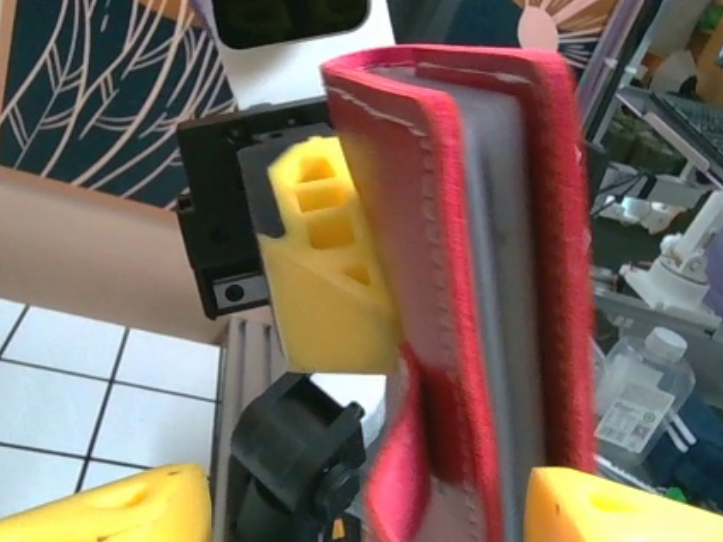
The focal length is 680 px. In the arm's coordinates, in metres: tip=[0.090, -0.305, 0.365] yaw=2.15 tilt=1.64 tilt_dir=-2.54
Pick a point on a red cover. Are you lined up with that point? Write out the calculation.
Red cover: at (432, 495)
Spot straight below the gripper: (368, 498)
Gap right in the image ≈ 0.013 m
Gap up in the image ≈ 0.012 m
Image right, in the arm's axes = (cos(yaw), sin(yaw)) = (cos(2.15), sin(2.15)) = (-0.547, 0.837)
Image up, in the arm's axes = (-sin(yaw), cos(yaw)) = (-0.837, -0.547)
Move = gap right × image right + gap up × image up = 0.013 × (-0.547, 0.837) + 0.012 × (-0.837, -0.547) = (-0.017, 0.004) m
Target = tip + move = (0.090, -0.305) + (-0.017, 0.004) = (0.073, -0.301) m
Length of the move = √((-0.017)² + 0.004²) = 0.017 m
Lined up (within 0.02 m)? 0.017 < 0.02, so yes
